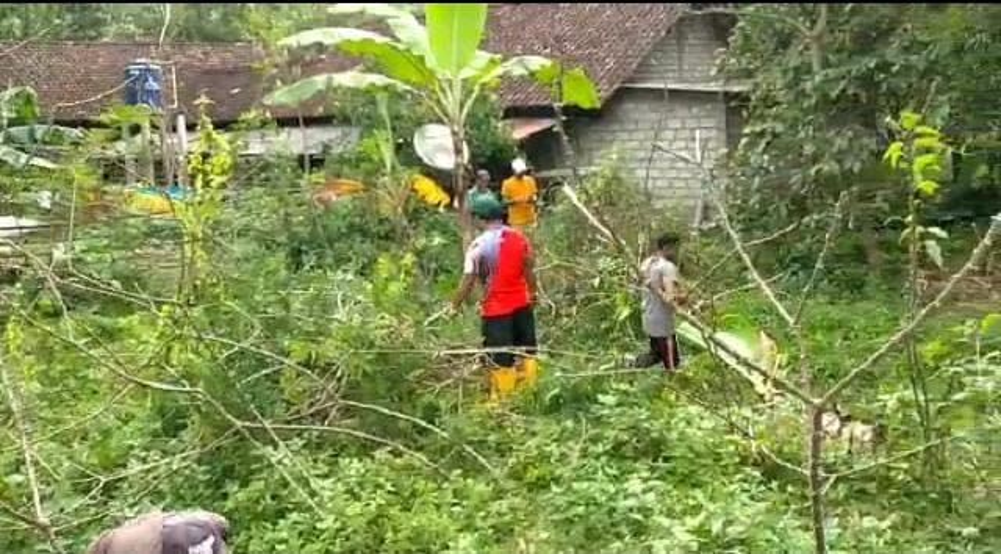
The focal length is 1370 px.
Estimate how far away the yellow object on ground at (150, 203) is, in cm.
796.9
